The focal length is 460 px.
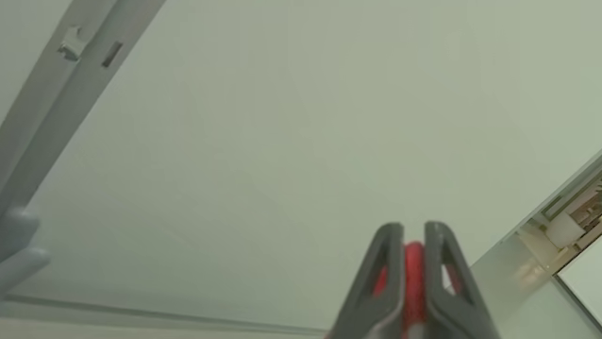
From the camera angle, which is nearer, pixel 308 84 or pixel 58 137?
pixel 58 137

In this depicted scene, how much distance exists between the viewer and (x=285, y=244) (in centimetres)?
88.0

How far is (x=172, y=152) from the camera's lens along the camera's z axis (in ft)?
2.212

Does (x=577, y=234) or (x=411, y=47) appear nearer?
(x=411, y=47)

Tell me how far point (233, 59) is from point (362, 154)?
0.278 meters

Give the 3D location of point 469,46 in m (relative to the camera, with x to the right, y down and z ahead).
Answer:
(0.265, -0.196, 0.707)

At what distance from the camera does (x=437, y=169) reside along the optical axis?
87.8 centimetres

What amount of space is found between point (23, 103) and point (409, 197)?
627mm

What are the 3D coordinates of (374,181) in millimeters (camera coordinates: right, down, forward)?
(135, 22, 844)

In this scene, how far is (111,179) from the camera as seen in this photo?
673mm

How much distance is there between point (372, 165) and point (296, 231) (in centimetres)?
18.9

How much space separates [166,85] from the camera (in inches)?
23.99

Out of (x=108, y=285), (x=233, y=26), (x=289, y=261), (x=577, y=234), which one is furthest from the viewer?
(x=577, y=234)

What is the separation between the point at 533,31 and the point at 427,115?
0.223m

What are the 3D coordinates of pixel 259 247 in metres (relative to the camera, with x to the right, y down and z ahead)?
(-0.074, 0.143, 0.865)

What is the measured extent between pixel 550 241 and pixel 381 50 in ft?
12.666

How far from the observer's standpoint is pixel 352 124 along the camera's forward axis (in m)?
0.739

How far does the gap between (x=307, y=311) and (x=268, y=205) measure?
0.377 meters

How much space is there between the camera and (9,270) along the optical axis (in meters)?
0.696

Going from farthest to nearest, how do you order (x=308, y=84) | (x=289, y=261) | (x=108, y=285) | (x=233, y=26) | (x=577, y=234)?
(x=577, y=234) → (x=289, y=261) → (x=108, y=285) → (x=308, y=84) → (x=233, y=26)

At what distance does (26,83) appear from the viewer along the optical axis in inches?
21.63

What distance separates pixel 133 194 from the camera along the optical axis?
0.701m
